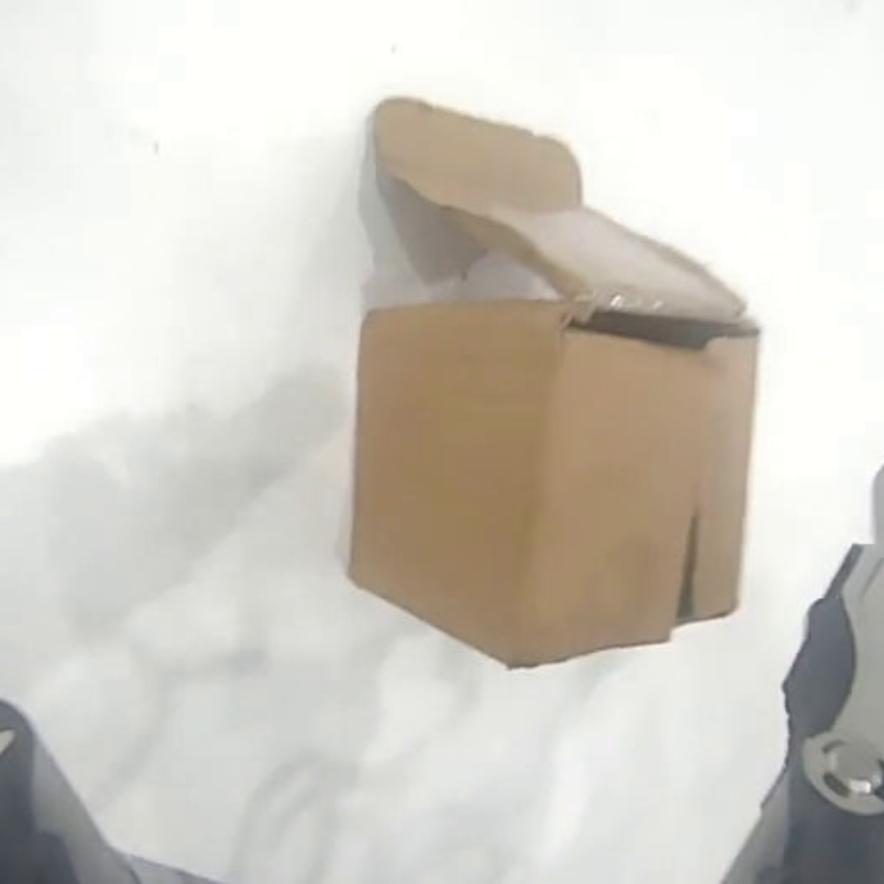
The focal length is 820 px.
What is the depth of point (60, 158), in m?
0.19
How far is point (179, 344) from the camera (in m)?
0.21
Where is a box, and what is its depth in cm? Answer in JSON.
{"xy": [551, 458], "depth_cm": 18.8}
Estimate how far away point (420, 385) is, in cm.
21.9
